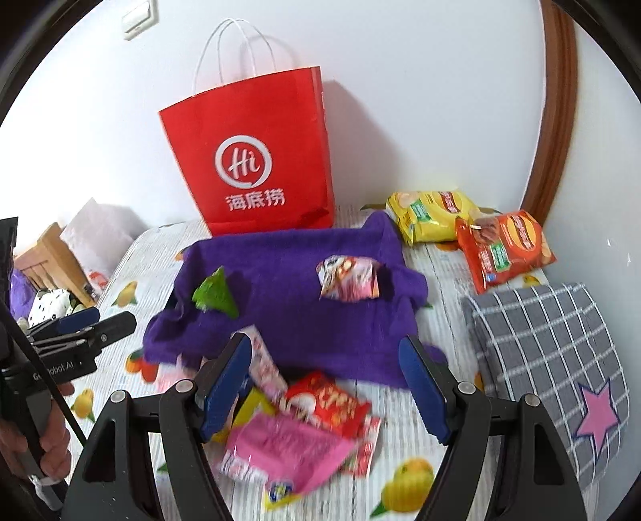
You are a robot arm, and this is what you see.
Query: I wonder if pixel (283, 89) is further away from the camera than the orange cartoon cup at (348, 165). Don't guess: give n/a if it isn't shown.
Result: n/a
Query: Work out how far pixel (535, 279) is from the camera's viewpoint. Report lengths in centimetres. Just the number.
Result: 30.8
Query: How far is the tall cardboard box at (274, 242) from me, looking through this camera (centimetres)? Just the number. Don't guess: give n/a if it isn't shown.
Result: n/a
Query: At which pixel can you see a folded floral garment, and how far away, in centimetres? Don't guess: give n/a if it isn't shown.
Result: n/a
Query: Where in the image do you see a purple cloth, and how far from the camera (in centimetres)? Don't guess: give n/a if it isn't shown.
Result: (289, 280), 35.6 centimetres
